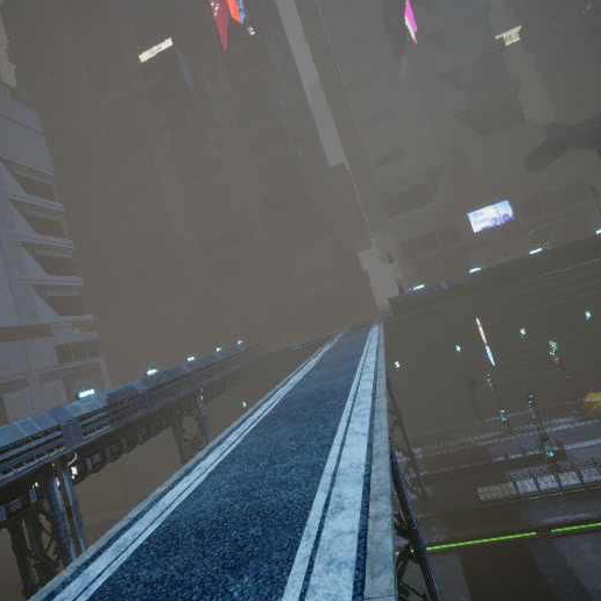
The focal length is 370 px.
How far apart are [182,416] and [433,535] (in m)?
18.5

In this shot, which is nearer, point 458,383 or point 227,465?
point 227,465

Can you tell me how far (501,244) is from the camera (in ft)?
167

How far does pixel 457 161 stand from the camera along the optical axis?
52.1 m

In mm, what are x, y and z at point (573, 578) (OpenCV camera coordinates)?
(13144, 13406, 18704)

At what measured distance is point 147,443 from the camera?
1798 inches

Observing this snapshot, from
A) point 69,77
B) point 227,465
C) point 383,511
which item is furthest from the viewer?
point 69,77

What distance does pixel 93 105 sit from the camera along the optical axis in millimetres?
64352

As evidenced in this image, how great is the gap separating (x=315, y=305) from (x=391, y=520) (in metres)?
51.7

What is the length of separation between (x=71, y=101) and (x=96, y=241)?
90.5 feet

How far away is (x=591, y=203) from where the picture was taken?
48.8 m

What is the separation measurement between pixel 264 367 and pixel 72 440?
25727mm

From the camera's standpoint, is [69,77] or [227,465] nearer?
[227,465]

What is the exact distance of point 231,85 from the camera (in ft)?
191

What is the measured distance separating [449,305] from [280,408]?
3039 centimetres

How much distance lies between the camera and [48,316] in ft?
158

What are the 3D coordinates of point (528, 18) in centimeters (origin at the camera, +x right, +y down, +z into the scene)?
(3459, -4308, 5767)

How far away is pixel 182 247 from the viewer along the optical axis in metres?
61.1

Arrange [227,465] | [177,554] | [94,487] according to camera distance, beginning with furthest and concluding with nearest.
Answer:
[94,487] > [227,465] > [177,554]

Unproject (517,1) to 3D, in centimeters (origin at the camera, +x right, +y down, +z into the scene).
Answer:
(3423, -4727, 5973)

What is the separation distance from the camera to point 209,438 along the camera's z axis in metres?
29.9

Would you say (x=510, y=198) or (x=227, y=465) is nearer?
(x=227, y=465)

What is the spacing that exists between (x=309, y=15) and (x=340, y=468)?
2817 inches
